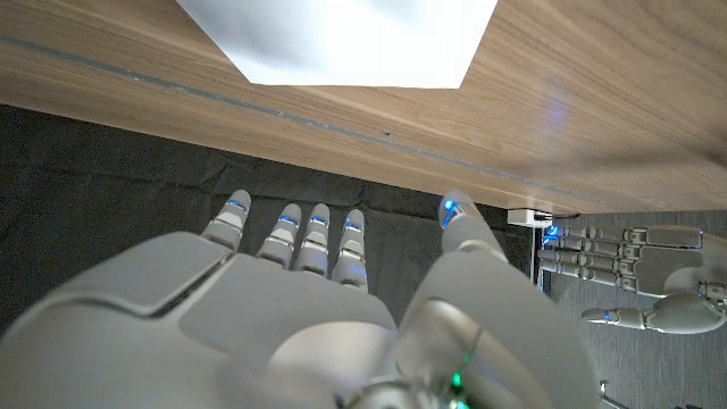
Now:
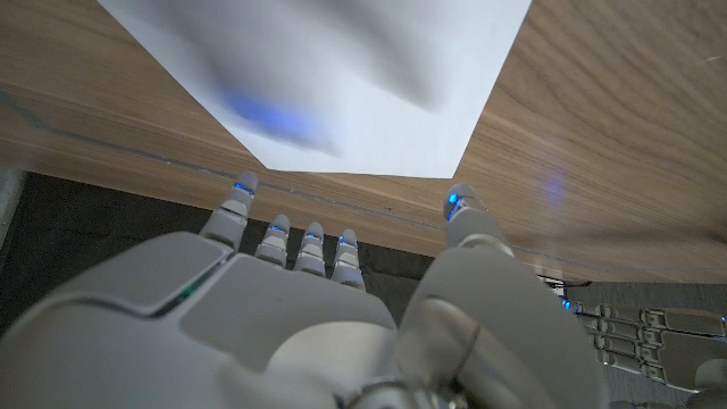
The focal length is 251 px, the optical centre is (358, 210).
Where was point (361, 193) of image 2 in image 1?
[357, 114]
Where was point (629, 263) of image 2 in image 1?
[623, 190]
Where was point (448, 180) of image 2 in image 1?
[454, 90]
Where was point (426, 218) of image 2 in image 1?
[426, 145]
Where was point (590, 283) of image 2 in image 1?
[578, 215]
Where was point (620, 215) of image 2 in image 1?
[631, 131]
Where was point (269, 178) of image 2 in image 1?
[254, 97]
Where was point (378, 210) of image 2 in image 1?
[375, 136]
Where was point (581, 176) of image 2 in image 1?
[603, 79]
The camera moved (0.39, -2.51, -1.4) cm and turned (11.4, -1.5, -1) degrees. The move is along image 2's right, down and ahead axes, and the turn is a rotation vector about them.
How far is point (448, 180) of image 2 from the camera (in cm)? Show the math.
In image 1: (454, 90)
Lens distortion: small, but non-square pixels can throw off triangulation
Depth: about 27.2 cm
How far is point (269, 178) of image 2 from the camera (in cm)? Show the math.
In image 1: (254, 97)
Lens distortion: small, but non-square pixels can throw off triangulation
Depth: about 33.8 cm
